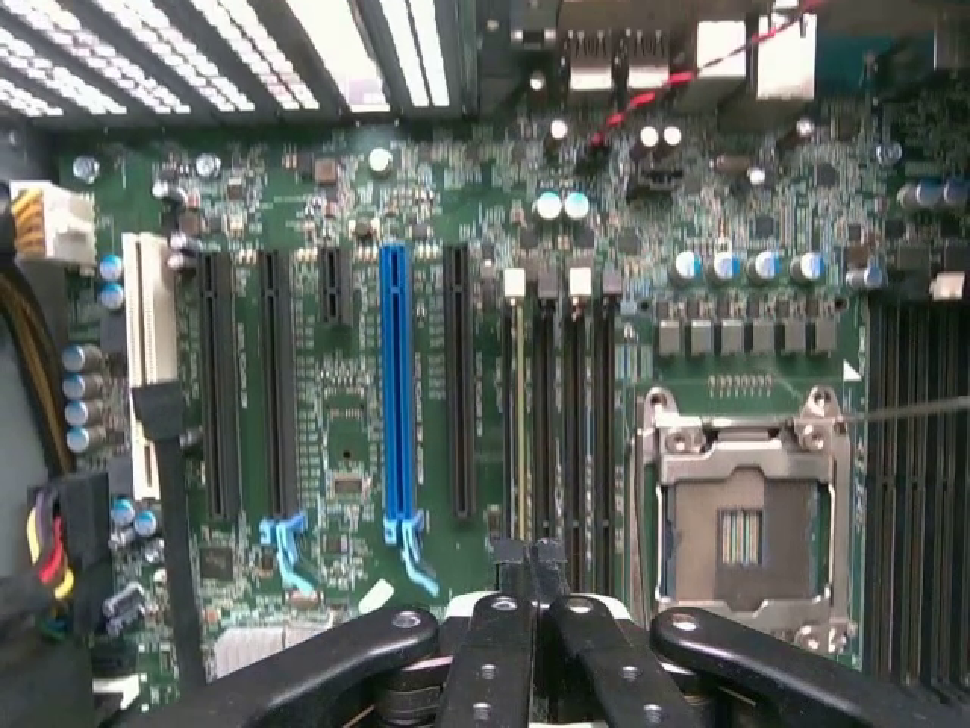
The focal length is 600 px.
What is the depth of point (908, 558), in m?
0.20
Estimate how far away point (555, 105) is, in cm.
19.8
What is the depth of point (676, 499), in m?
0.20
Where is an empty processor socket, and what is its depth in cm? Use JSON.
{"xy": [743, 524], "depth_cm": 20.3}
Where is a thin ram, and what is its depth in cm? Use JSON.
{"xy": [519, 411], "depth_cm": 20.1}
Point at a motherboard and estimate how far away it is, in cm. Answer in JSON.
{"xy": [350, 457], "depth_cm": 20.6}
